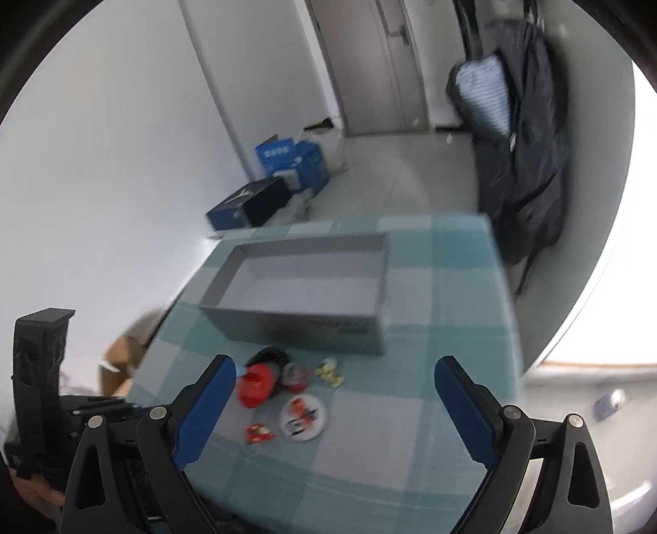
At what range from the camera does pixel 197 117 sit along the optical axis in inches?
37.57

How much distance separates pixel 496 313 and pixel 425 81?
230.9 cm

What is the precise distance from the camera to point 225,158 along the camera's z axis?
3.826ft

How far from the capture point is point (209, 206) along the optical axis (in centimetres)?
111.9

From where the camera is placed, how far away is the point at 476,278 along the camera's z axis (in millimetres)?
237

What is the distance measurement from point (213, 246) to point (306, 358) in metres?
1.03

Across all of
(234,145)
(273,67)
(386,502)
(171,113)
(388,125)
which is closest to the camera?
(386,502)

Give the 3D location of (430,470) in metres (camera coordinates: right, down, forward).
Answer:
(0.072, 0.142, 0.128)

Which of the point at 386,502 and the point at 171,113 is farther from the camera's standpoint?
the point at 171,113

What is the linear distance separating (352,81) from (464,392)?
2.56 m

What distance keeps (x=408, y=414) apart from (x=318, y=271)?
0.597 feet

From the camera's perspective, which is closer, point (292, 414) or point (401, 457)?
point (401, 457)

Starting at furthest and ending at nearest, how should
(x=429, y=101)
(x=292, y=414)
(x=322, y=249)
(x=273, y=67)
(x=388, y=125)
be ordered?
(x=388, y=125), (x=429, y=101), (x=273, y=67), (x=322, y=249), (x=292, y=414)

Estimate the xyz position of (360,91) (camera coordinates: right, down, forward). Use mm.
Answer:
(282, -1638, 1973)

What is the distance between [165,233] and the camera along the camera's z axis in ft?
3.01

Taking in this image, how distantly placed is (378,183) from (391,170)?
0.20 meters

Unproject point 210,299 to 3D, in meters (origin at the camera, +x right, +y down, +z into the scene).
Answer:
(-0.128, 0.033, 0.254)

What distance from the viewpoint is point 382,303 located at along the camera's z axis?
0.685ft

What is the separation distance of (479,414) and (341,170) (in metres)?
1.71

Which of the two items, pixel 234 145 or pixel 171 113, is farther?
pixel 234 145

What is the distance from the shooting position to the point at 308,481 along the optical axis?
0.14 metres

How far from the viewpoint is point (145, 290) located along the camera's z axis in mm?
846

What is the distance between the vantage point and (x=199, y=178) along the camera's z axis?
1.04 m
